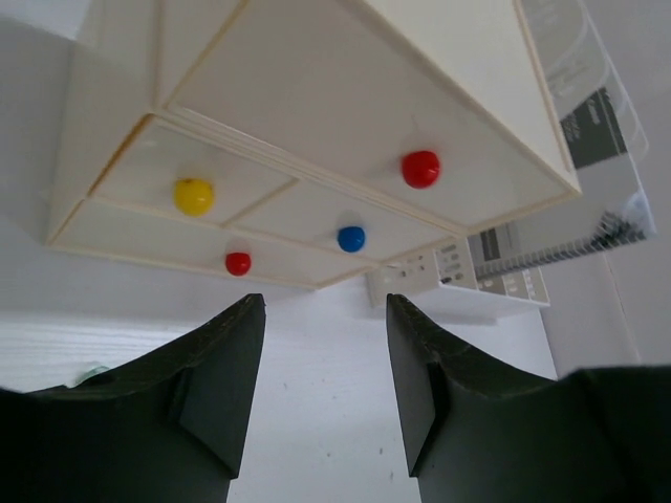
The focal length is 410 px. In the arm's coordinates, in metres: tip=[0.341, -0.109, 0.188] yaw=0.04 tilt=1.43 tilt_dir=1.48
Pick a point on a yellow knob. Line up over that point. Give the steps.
Yellow knob: pixel (194, 194)
Where the gripper would land: (136, 377)
Offset right in the image ≈ -0.034 m (measured parallel to the ground, though from here the point appears right of the landing spot)
Offset up in the image ≈ 0.060 m
Image right, in the arm's axes = (cos(yaw), sin(yaw)) = (cos(0.04), sin(0.04)) = (0.999, 0.040)
Image up, in the arm's axes = (-sin(yaw), cos(yaw)) = (-0.040, 0.999)
Move = offset right × image right + offset up × image up = -0.034 × (0.999, 0.040) + 0.060 × (-0.040, 0.999) = (-0.036, 0.059) m
Goal = tip + move = (0.341, -0.109) + (-0.036, 0.059) = (0.305, -0.050) m
Length of the move = √((-0.036)² + 0.059²) = 0.069 m
Already lined up (within 0.02 m)? 0.069 ≥ 0.02, so no
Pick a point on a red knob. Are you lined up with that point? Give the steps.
Red knob: pixel (420, 167)
Where the gripper would land: (136, 377)
Offset right in the image ≈ 0.038 m
Offset up in the image ≈ 0.072 m
Image right, in the arm's axes = (cos(yaw), sin(yaw)) = (cos(0.04), sin(0.04)) = (0.999, 0.040)
Image up, in the arm's axes = (-sin(yaw), cos(yaw)) = (-0.040, 0.999)
Move = offset right × image right + offset up × image up = 0.038 × (0.999, 0.040) + 0.072 × (-0.040, 0.999) = (0.035, 0.073) m
Goal = tip + move = (0.341, -0.109) + (0.035, 0.073) = (0.376, -0.036) m
Length of the move = √(0.035² + 0.073²) = 0.081 m
Lined up (within 0.02 m)? 0.081 ≥ 0.02, so no
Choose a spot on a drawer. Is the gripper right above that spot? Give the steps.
Drawer: pixel (103, 230)
Where the gripper would land: (136, 377)
Offset right in the image ≈ -0.052 m
Offset up in the image ≈ 0.068 m
Image right, in the arm's axes = (cos(yaw), sin(yaw)) = (cos(0.04), sin(0.04)) = (0.999, 0.040)
Image up, in the arm's axes = (-sin(yaw), cos(yaw)) = (-0.040, 0.999)
Move = offset right × image right + offset up × image up = -0.052 × (0.999, 0.040) + 0.068 × (-0.040, 0.999) = (-0.055, 0.066) m
Goal = tip + move = (0.341, -0.109) + (-0.055, 0.066) = (0.286, -0.043) m
Length of the move = √((-0.055)² + 0.066²) = 0.086 m
Lined up (within 0.02 m)? 0.086 ≥ 0.02, so no
